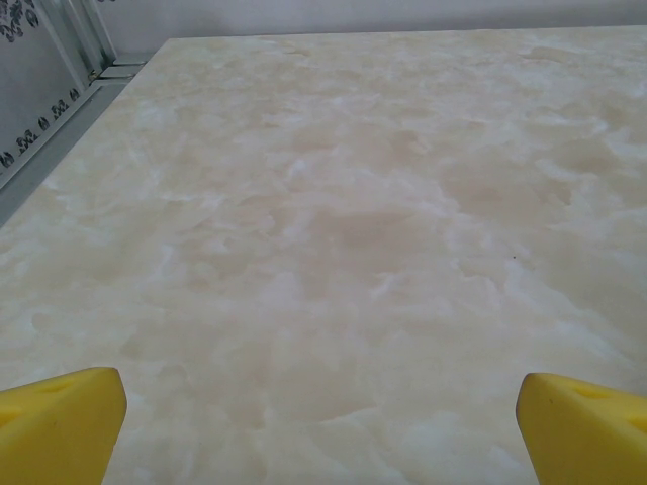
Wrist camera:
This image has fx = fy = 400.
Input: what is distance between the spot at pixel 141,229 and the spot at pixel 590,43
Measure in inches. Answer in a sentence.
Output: The distance of the spot at pixel 141,229 from the spot at pixel 590,43 is about 15.5 in.
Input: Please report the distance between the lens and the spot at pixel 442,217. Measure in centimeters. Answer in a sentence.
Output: Looking through the camera, the spot at pixel 442,217 is about 21.7 cm away.
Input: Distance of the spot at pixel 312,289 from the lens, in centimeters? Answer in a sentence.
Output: The camera sees the spot at pixel 312,289 at a depth of 19.2 cm.
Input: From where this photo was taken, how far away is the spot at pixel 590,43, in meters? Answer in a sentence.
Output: The spot at pixel 590,43 has a depth from the camera of 0.340 m.
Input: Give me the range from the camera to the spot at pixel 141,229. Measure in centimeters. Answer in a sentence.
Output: From where the picture was taken, the spot at pixel 141,229 is about 22.8 cm away.
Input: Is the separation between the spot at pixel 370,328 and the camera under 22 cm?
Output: Yes
